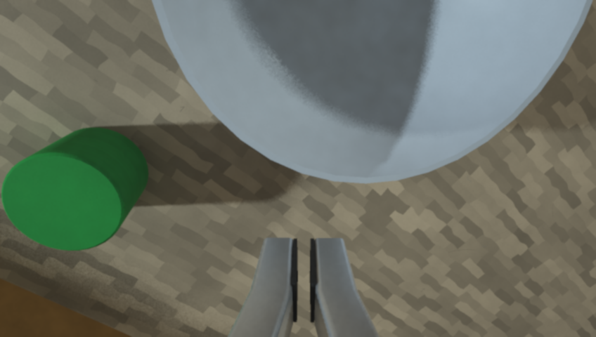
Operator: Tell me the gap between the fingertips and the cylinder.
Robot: 122 mm.
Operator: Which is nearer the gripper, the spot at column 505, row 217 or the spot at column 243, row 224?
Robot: The spot at column 243, row 224.
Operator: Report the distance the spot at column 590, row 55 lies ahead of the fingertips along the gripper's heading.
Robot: 163 mm.
